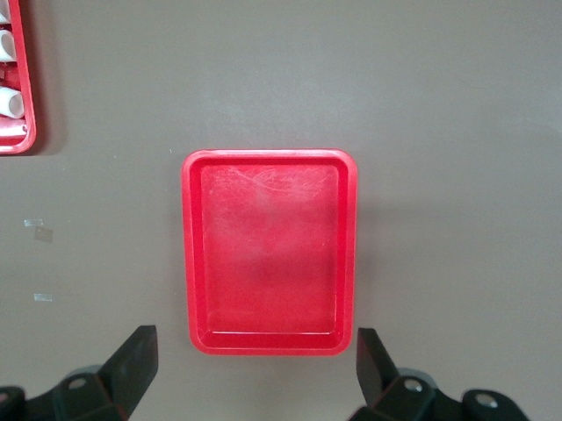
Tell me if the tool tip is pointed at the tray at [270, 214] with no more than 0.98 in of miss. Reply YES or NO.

YES

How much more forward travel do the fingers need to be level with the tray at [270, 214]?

39.0 cm

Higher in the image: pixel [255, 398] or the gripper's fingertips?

the gripper's fingertips

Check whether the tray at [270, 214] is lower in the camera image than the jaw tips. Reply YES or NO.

NO

